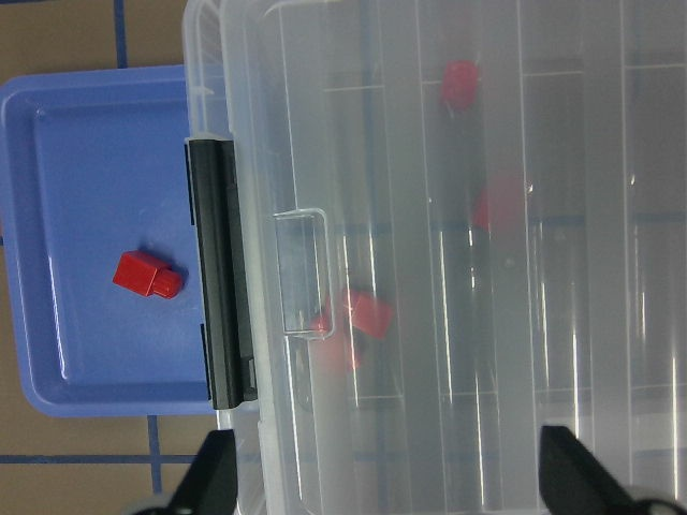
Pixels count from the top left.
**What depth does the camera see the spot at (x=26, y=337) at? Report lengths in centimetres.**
48.7

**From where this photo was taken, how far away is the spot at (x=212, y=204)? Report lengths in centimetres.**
31.4

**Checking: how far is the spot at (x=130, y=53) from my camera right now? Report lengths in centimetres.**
47.4

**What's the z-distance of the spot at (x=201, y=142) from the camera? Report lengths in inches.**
12.2

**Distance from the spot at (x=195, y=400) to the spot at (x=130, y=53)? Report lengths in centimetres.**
33.7

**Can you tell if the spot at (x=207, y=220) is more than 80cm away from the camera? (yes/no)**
No

